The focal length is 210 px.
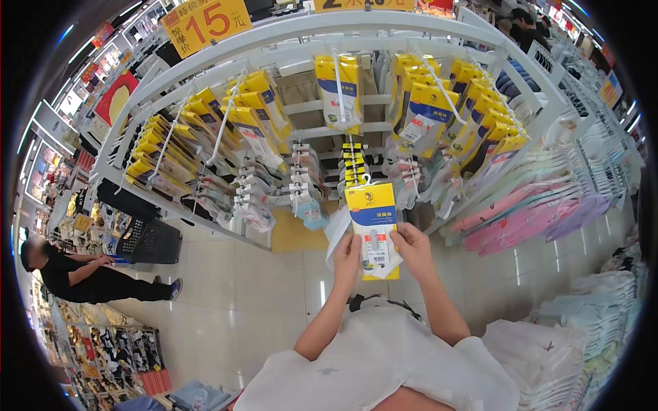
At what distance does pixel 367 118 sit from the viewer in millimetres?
673

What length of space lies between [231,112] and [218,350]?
197.9 cm

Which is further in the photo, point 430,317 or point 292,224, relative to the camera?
point 292,224

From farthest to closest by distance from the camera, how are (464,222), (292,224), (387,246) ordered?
(292,224) → (464,222) → (387,246)

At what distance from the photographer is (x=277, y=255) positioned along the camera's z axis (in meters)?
1.609

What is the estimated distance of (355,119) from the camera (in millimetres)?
497

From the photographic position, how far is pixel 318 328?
0.395 metres

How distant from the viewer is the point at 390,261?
449 millimetres

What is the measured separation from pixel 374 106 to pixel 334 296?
63.0cm

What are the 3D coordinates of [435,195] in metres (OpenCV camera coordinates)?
(0.384, -0.068, 0.731)

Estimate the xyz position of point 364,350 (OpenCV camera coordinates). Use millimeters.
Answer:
(51, 226, 290)

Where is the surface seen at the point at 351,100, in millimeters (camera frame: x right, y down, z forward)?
(42, -263, 439)

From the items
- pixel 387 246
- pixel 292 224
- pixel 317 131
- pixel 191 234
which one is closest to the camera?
pixel 387 246

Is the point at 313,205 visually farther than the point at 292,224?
No

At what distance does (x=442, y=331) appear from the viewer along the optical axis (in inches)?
13.90

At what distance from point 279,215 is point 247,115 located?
4.337 feet

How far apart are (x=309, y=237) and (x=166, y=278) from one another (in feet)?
5.832

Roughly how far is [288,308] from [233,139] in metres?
1.381

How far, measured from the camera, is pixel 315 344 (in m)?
0.382

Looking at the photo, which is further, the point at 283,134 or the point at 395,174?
the point at 395,174

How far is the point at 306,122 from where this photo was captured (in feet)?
2.728

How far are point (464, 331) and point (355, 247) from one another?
322 millimetres

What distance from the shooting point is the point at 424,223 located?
5.614 feet
